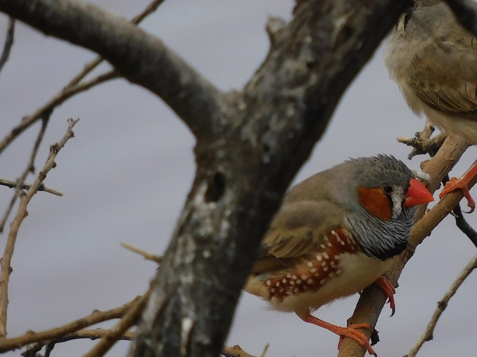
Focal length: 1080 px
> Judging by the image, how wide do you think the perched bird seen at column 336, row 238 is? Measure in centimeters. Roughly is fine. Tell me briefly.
5 cm
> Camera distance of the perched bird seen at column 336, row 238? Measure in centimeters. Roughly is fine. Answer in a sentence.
It's about 34 cm away.
